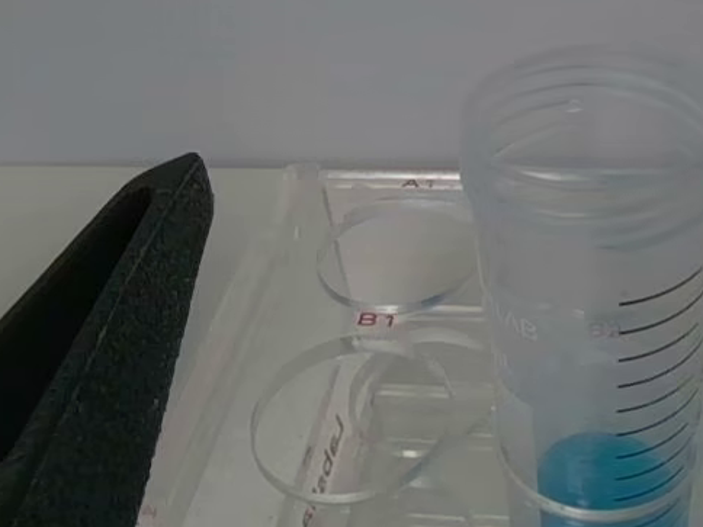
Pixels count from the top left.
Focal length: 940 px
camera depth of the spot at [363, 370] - 251 millimetres
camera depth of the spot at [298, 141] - 327 millimetres
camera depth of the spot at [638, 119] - 286 millimetres
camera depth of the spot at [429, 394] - 243 millimetres
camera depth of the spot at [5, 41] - 326 millimetres
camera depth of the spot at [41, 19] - 316 millimetres
